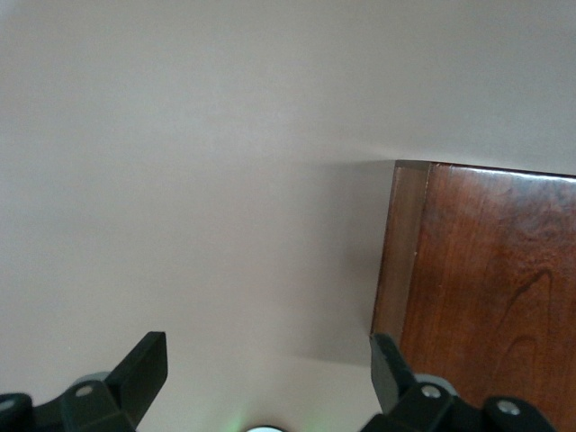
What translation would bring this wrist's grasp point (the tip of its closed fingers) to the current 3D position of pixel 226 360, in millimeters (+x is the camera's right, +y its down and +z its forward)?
(-124, 230, 559)

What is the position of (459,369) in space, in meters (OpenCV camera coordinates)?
(0.220, 0.196, 0.452)

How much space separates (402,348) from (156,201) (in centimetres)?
51.1

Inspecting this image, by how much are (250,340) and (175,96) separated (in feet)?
1.629

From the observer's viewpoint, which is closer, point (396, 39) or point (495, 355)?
point (495, 355)

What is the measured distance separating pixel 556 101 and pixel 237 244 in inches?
23.94

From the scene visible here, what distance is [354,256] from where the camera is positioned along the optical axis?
0.657m

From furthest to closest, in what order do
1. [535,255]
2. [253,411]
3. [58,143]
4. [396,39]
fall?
[253,411], [58,143], [396,39], [535,255]

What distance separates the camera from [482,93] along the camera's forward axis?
23.07 inches

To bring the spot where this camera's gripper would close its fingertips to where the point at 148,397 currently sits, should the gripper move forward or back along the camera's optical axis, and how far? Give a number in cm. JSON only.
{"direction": "back", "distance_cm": 3.1}

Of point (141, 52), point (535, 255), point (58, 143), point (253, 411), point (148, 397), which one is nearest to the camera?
point (148, 397)

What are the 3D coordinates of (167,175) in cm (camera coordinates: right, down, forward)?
(-23.6, -8.4, 66.9)

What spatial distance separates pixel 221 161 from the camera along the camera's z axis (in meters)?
0.654

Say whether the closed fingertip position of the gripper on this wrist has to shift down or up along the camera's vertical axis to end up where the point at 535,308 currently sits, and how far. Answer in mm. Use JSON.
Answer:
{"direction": "down", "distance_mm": 47}

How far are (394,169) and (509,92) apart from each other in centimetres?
22.6

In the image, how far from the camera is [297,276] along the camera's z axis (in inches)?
26.62

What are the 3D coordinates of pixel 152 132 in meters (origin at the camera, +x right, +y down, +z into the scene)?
(-0.262, -0.165, 0.658)

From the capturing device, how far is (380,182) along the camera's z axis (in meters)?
0.629

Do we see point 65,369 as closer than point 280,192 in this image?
No

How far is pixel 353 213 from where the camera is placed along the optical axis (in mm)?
644

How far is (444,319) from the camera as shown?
442 mm

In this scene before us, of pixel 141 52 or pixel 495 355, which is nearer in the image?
pixel 495 355

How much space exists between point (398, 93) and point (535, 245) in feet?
1.079

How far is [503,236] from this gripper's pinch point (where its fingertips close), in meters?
0.370

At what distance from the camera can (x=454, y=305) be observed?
438 mm

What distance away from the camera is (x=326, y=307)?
68.0cm

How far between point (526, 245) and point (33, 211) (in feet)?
2.839
